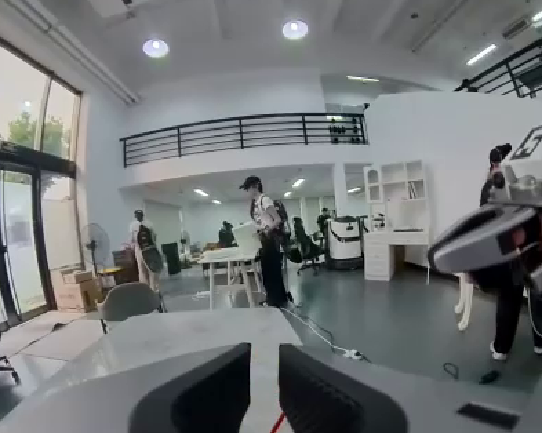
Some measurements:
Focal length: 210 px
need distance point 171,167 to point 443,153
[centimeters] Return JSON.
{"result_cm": 521.4}
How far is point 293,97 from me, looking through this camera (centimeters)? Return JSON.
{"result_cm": 486.2}
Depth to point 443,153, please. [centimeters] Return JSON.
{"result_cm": 274.1}
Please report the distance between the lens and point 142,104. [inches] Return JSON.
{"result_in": 179.9}
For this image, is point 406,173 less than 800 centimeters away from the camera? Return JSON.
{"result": true}
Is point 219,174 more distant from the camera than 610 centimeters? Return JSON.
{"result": false}
